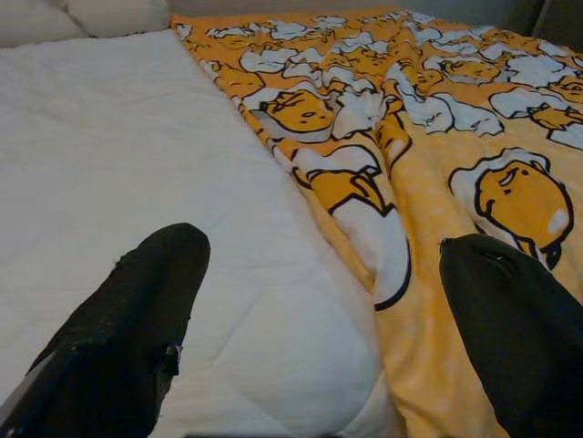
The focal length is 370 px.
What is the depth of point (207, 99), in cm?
66.7
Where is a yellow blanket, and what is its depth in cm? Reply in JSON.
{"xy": [422, 130], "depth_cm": 53.2}
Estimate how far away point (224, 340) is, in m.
0.298
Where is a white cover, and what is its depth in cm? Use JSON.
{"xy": [122, 143], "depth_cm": 54.1}
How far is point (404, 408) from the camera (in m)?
0.287
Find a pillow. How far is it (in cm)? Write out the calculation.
Position in the image: (102, 18)
Opposite edges: (71, 18), (168, 18)
Apparent size = 168 - 71 = 97 px
Actual size ≈ 26.1 cm
Distance from the camera = focal length · actual size / apparent size = 370 · 26.1 / 97 = 99.6 cm
